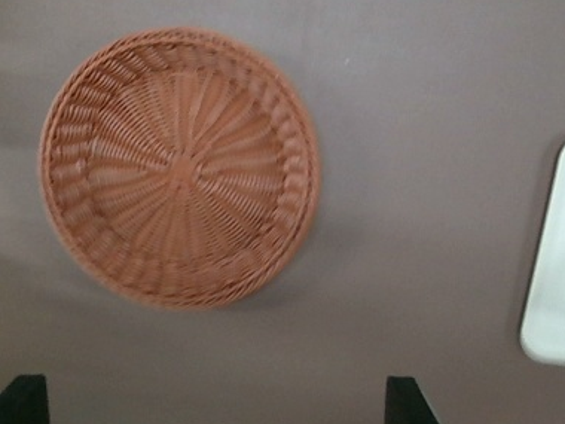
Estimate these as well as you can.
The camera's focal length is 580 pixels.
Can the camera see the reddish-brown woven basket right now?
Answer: Yep
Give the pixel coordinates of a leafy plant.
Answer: I can't spot any leafy plant.
